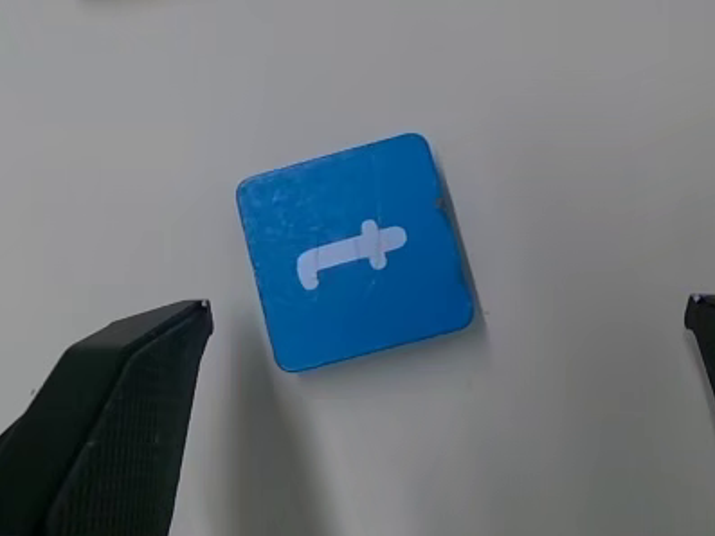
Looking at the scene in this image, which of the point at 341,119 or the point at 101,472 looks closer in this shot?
the point at 101,472

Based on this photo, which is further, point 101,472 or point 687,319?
point 687,319

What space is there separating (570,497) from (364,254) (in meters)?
0.053

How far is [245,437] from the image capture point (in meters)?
0.124

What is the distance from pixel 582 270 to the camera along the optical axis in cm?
12.3

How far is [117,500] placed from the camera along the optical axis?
0.071 metres

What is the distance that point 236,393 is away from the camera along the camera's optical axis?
0.125 meters

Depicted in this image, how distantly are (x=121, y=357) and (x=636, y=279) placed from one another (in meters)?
0.087

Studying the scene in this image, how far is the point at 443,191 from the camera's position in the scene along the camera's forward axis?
12.7 cm

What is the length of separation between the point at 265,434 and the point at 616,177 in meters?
0.077

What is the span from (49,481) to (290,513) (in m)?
0.067

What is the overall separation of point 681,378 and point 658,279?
0.057 feet

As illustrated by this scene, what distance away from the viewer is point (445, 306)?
0.363 feet

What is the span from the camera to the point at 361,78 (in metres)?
0.132

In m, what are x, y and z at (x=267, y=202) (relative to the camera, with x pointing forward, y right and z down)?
(0.115, -0.014, -0.011)

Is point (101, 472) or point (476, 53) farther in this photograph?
point (476, 53)

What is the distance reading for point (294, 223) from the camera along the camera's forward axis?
11.4cm

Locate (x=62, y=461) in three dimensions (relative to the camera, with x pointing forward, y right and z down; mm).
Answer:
(63, -26, 17)

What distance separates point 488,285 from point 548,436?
0.028 meters

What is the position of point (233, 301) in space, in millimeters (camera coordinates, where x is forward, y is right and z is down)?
(128, -22, 6)

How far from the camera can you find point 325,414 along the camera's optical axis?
12.3 cm
